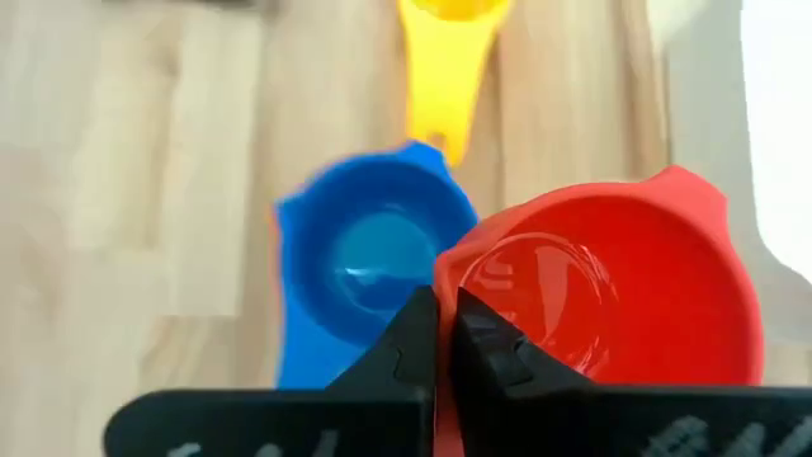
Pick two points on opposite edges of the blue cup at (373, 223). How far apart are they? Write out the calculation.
Physical span ≈ 8.7 cm
Edges: (284, 317), (441, 153)
Span in the image = √((441 - 284)² + (317 - 153)²) = 227 px
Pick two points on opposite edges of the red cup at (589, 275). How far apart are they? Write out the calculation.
Physical span ≈ 7.7 cm
Edges: (435, 275), (746, 275)
Span in the image = 746 - 435 = 311 px
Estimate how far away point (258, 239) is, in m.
0.211
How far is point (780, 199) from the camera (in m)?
0.227
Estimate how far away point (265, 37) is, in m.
0.231
